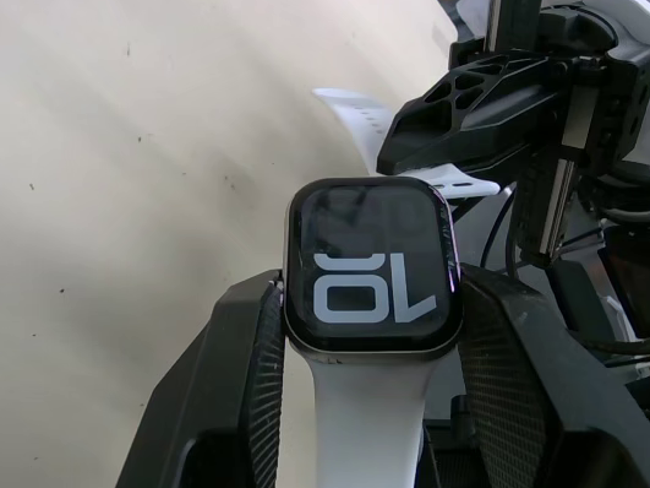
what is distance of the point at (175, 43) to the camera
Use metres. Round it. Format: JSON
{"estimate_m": 0.23}
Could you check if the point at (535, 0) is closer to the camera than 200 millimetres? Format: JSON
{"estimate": true}
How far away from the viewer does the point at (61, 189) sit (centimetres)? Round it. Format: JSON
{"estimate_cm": 16}
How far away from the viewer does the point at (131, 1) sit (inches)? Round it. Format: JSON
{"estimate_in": 9}
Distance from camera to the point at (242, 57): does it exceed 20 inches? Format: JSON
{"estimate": false}
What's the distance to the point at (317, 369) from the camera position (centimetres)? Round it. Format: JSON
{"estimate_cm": 10}
